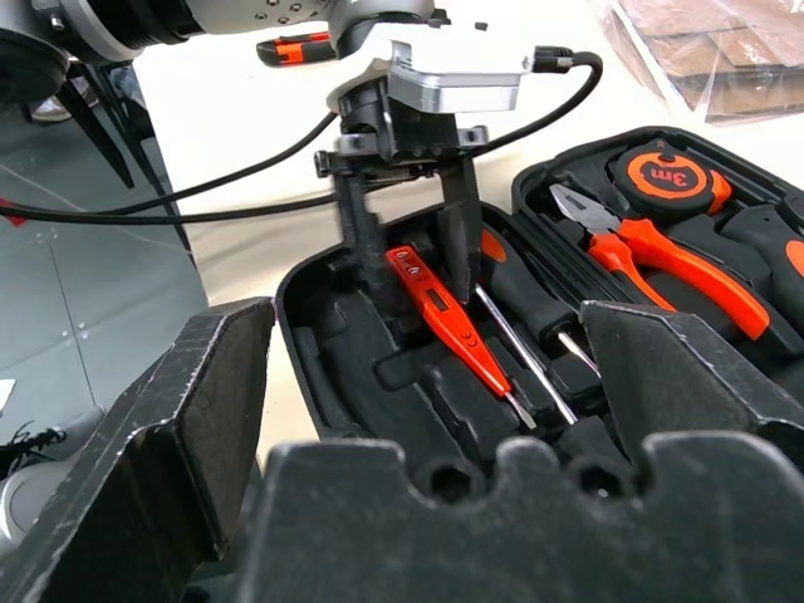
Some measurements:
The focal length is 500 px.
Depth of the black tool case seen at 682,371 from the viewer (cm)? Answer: 6.9 cm.
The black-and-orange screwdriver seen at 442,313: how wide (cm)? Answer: 1.5 cm.
